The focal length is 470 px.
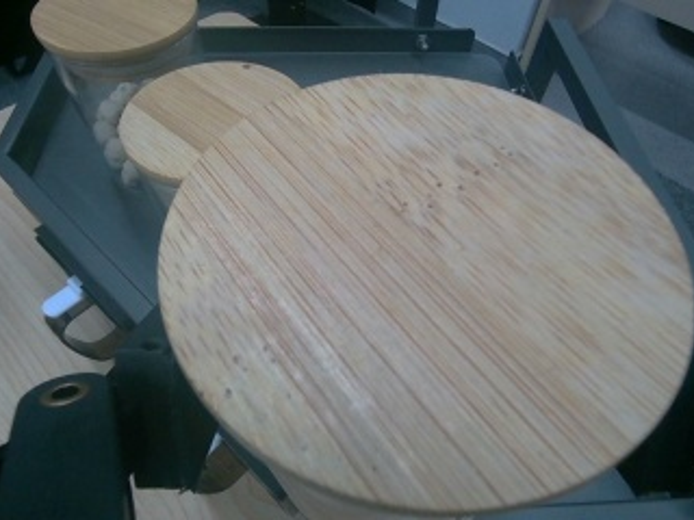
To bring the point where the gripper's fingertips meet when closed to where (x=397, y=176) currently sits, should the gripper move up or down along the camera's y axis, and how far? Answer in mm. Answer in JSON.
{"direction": "up", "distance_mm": 18}

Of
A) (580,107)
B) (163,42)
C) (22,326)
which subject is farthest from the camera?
(22,326)

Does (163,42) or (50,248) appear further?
(50,248)

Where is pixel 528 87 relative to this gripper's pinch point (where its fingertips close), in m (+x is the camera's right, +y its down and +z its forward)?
(0.100, -0.111, 0.172)

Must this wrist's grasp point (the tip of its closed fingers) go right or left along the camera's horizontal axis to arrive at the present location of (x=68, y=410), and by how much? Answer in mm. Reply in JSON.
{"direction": "left", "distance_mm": 50}

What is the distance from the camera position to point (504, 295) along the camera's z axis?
0.179 ft

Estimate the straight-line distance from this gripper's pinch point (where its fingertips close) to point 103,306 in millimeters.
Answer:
166

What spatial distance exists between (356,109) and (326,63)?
0.902ft

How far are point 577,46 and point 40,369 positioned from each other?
15.25 inches

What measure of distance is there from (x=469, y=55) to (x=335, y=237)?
1.033 feet

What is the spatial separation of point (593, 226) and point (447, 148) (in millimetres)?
21

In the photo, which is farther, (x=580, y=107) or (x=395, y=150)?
(x=580, y=107)

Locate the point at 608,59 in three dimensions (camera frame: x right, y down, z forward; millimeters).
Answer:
(890, -683, 1587)

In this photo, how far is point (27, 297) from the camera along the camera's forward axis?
0.350m

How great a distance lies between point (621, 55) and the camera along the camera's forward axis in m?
1.602

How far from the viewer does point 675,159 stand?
1.328 metres

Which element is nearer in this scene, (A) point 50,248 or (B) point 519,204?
(B) point 519,204

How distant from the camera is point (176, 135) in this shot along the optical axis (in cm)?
15.9

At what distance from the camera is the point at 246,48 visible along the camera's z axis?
1.060ft

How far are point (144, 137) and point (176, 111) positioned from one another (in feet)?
0.052

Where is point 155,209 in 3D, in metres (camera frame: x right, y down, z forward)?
(-0.100, -0.027, 0.246)

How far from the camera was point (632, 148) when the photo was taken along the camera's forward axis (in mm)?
203

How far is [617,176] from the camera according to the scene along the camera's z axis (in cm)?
6.2

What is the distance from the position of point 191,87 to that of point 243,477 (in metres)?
0.226

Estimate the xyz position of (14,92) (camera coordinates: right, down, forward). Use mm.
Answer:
(-1005, -508, 1421)

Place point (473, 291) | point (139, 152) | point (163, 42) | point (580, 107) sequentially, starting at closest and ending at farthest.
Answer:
1. point (473, 291)
2. point (139, 152)
3. point (163, 42)
4. point (580, 107)

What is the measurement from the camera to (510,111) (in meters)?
0.069
